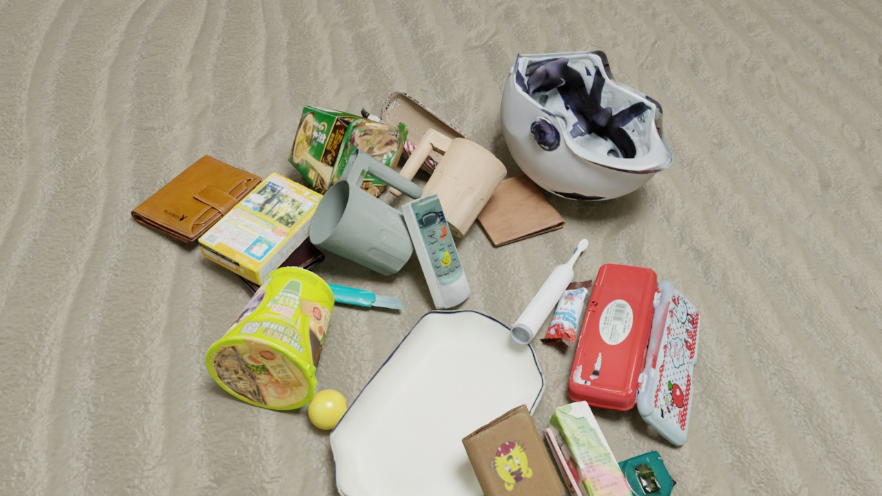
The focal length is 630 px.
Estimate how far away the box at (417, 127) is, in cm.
91.5
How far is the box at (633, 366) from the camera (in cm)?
74.2
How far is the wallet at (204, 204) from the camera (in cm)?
80.1
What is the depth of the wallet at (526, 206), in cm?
88.2
